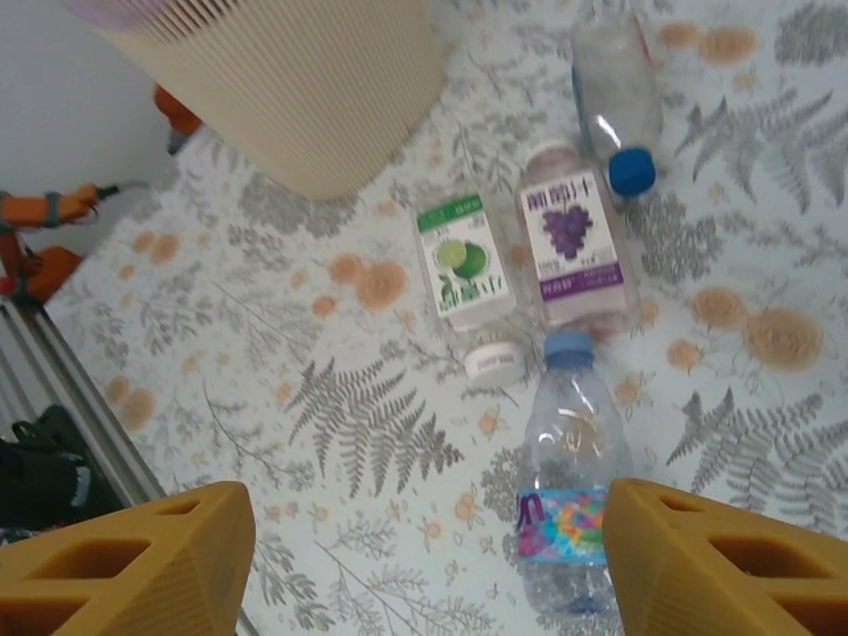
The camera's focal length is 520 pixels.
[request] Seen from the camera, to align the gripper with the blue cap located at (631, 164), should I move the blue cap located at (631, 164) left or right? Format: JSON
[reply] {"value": "left"}
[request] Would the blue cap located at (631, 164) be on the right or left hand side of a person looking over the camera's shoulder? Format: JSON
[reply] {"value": "right"}
